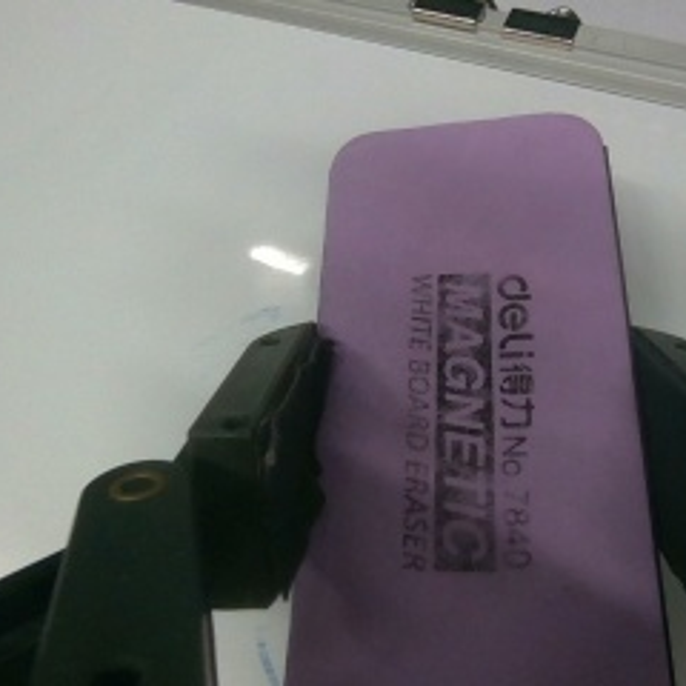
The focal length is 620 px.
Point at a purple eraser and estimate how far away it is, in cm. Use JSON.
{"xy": [478, 578], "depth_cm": 7.8}
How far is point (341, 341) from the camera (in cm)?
9.2
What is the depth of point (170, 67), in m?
0.175
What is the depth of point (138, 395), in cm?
13.7
